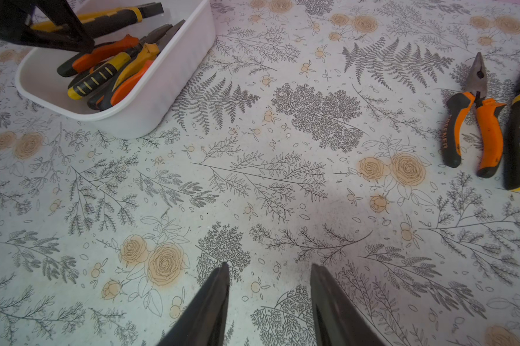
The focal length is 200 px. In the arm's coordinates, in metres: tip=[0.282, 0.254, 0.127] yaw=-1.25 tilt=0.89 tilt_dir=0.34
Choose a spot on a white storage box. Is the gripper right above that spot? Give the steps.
White storage box: at (129, 120)
Where the gripper would land: (270, 272)
Gap right in the picture: about -0.157 m
Gap up in the picture: about 0.143 m
Picture right, in the arm's axes = (cos(yaw), sin(yaw)) = (cos(-1.25), sin(-1.25)) = (0.315, -0.949)
Picture up, in the arm's axes = (-sin(yaw), cos(yaw)) = (0.949, 0.315)
Move = gap right * picture right + gap up * picture up = -0.157 * (0.315, -0.949) + 0.143 * (0.949, 0.315) = (0.086, 0.194) m
New position = tip + move = (0.282, 0.254) + (0.086, 0.194) = (0.368, 0.448) m
Distance to move = sqrt(0.086^2 + 0.194^2) = 0.212 m
Lined up (within 0.02 m)? 0.212 >= 0.02, so no
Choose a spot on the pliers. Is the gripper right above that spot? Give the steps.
Pliers: at (473, 96)
Where the gripper would land: (270, 272)
Gap right in the picture: about 0.246 m
Gap up in the picture: about 0.183 m
Picture right, in the arm's axes = (cos(yaw), sin(yaw)) = (cos(-1.25), sin(-1.25)) = (0.315, -0.949)
Picture up, in the arm's axes = (-sin(yaw), cos(yaw)) = (0.949, 0.315)
Move = gap right * picture right + gap up * picture up = 0.246 * (0.315, -0.949) + 0.183 * (0.949, 0.315) = (0.251, -0.176) m
New position = tip + move = (0.282, 0.254) + (0.251, -0.176) = (0.533, 0.078) m
Distance to move = sqrt(0.251^2 + (-0.176)^2) = 0.307 m
Lined up (within 0.02 m)? 0.307 >= 0.02, so no
